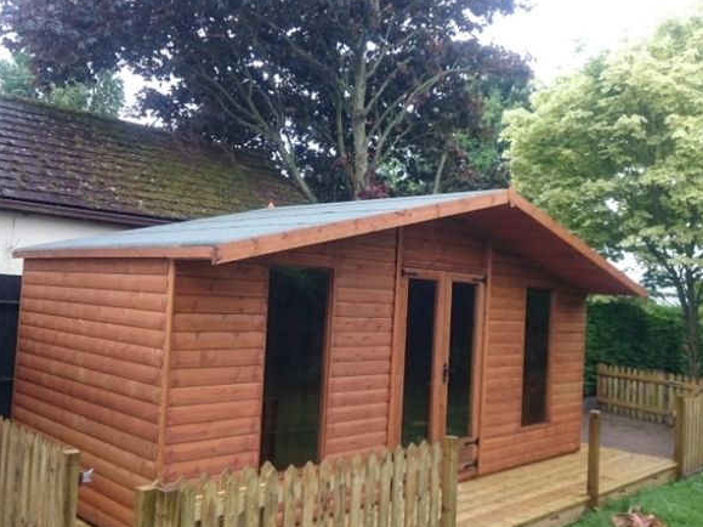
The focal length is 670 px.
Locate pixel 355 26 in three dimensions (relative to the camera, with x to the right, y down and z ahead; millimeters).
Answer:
(68, -4601, 13015)

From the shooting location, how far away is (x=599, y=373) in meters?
13.5

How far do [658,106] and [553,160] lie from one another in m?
2.16

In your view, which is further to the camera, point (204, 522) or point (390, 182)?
point (390, 182)

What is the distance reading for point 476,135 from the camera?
1626 cm

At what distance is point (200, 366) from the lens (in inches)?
204

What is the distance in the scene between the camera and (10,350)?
721cm

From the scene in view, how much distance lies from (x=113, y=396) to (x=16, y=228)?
3.86 meters

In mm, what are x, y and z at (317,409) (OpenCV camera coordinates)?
(-314, 1347, 6174)

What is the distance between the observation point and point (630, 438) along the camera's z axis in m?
10.8

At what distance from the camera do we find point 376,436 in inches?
265

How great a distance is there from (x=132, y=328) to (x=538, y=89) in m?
11.5

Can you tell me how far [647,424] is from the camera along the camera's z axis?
1215 cm

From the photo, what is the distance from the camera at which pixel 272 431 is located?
5.79 m

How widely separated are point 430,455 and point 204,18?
10061 millimetres

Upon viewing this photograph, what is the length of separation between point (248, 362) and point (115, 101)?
28623 millimetres

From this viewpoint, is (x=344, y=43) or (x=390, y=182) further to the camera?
(x=390, y=182)

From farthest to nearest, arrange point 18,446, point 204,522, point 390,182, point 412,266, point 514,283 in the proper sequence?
point 390,182, point 514,283, point 412,266, point 18,446, point 204,522

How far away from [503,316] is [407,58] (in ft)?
26.8

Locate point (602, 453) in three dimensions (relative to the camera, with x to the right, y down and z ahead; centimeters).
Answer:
(350, 265, 941)

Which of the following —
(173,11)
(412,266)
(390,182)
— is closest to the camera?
(412,266)

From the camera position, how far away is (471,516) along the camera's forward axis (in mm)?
6381

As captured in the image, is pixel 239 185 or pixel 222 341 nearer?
pixel 222 341
